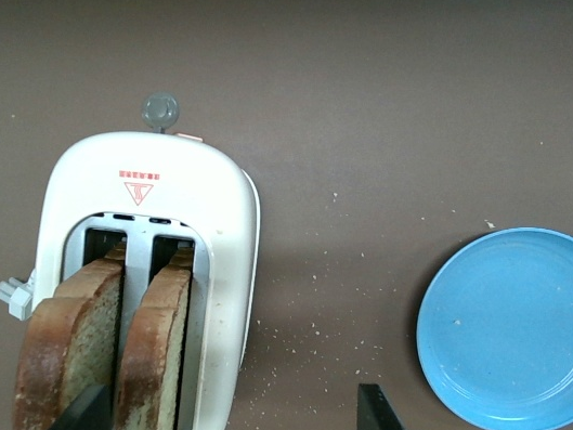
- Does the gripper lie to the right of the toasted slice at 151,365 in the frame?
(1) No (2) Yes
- 2
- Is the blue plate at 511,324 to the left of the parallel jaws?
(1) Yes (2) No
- 2
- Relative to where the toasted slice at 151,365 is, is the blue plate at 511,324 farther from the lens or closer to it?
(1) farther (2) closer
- 1
